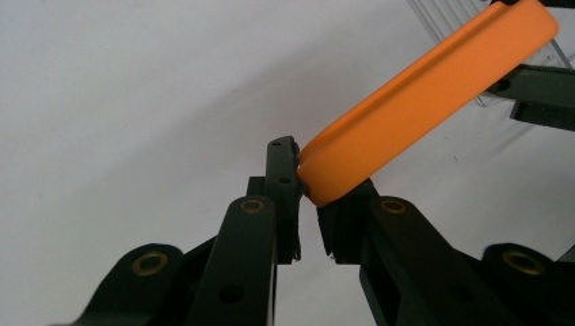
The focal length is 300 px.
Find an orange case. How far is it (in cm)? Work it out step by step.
Pixel: (494, 42)
Endpoints: (404, 71), (441, 121)
Span in the image = sqrt((441 - 404)^2 + (121 - 71)^2) = 62 px
Physical span ≈ 1.8 cm
Distance = focal length * physical span / span in the image = 300 * 1.8 / 62 = 8.7 cm
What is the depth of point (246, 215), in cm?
7.3
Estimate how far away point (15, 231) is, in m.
0.198
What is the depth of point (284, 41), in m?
0.232
